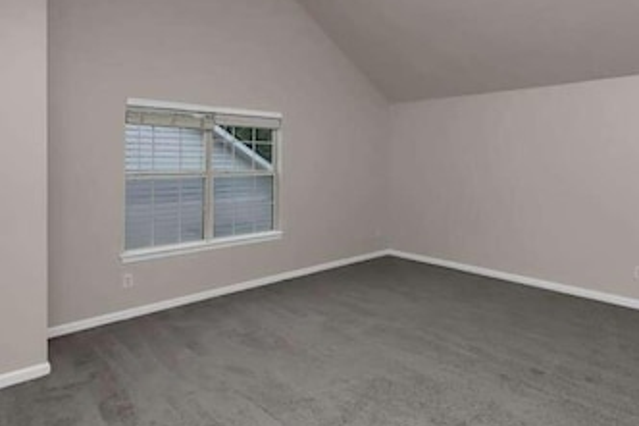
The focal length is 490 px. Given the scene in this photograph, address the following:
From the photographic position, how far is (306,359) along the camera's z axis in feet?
11.5

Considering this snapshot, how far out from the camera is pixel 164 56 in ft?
14.4

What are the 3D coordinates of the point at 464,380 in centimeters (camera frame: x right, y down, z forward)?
(92, 102, 314)

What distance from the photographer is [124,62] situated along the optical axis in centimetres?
417

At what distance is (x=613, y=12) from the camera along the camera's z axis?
11.7 feet

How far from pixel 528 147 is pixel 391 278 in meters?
2.11

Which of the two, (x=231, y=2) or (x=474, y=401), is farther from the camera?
(x=231, y=2)

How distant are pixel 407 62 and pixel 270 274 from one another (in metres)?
2.87

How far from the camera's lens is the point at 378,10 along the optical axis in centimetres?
476

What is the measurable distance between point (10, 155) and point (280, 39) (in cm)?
303

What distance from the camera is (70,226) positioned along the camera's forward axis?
4.05m

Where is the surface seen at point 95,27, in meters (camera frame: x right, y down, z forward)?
(-1.83, -1.54, 3.98)

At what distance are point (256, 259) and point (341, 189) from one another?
57.8 inches

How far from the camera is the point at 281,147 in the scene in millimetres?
5437

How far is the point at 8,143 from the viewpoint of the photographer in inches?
121

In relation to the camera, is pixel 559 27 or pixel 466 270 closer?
pixel 559 27

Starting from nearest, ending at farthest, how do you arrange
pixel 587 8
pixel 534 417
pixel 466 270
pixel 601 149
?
pixel 534 417, pixel 587 8, pixel 601 149, pixel 466 270

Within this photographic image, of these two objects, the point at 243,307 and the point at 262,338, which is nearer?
the point at 262,338

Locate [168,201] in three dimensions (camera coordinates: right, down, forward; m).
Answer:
(-1.40, -0.15, 4.73)

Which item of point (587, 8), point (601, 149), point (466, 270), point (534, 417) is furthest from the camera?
point (466, 270)

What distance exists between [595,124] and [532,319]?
204cm

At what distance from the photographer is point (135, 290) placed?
4469 millimetres

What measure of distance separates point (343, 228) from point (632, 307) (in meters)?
3.23
